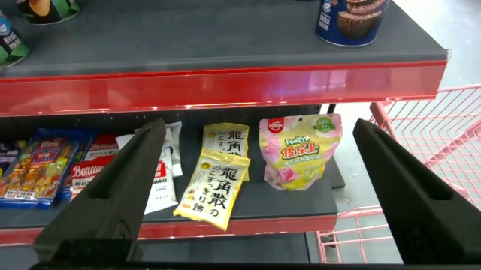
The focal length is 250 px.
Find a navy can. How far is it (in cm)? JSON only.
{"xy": [349, 21], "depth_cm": 23.4}
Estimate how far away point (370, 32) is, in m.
0.245
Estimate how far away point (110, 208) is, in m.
0.074
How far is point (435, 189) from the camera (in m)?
0.084
